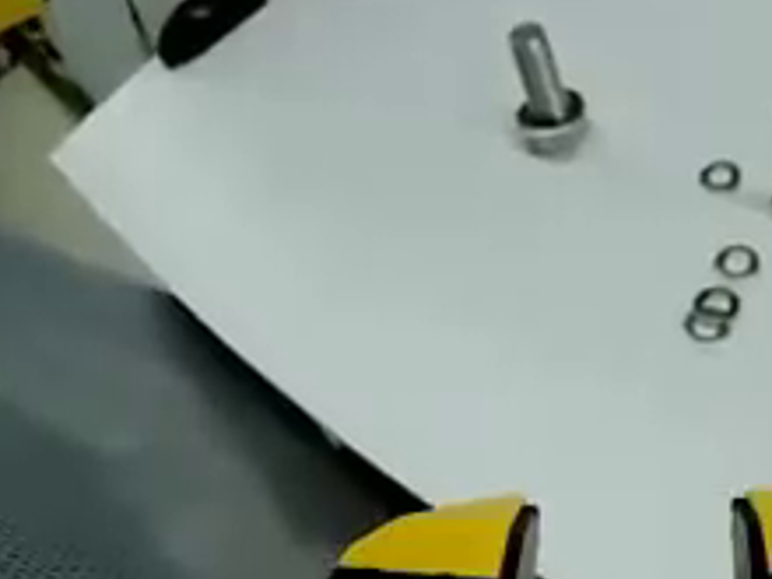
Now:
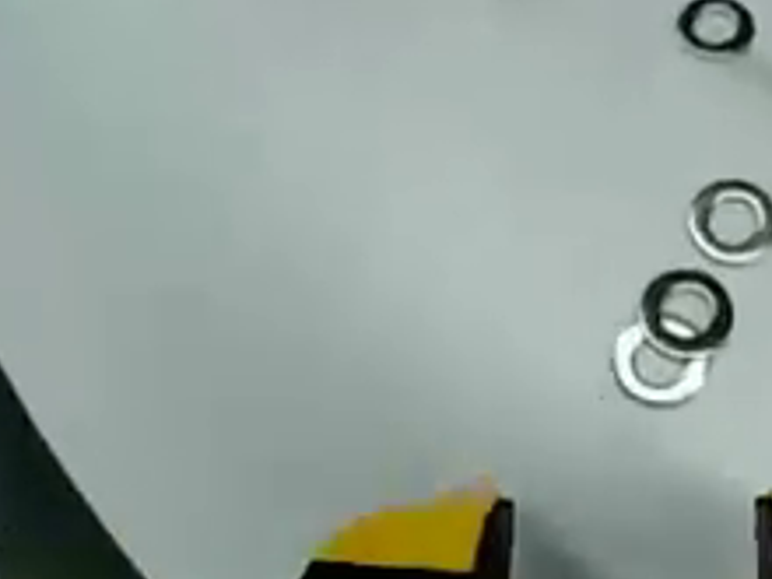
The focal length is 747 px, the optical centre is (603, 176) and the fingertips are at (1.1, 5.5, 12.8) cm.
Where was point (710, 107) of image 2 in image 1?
[718, 214]
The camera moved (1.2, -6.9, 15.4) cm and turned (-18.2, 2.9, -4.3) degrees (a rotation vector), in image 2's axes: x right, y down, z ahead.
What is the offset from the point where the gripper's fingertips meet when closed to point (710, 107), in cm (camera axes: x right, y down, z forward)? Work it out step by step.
Same point in image 1: (718, 214)
Lens distortion: small
Without the rotation = (718, 214) rotated by (18.2, -2.9, 4.3) degrees = (688, -20)
Disparity in y = -20 - 107 = -127 px
Pixels from centre = -20 - 176 = -196 px
Depth = (focal length × move down - pixels from centre × move ahead) / disparity = (747 × (-6.9) - (-196) × 15.4) / (-127) = (-5154.3 - (-3018.4)) / (-127) = -2135.9 / (-127) = 16.8 cm
Right of the camera = (x - centre x) × depth / focal length = (710 - 603) × 16.8 / 747 = 2.4 cm
Down from the camera = (y - centre y) × depth / focal length = (107 - 176) × 16.8 / 747 = -1.6 cm
From the fingertips = (right, down, depth) - fingertips = (2.4, -1.6, 16.8) - (1.1, 5.5, 12.8) = (1.3, -7.1, 4.0) cm
Between the fingers? no
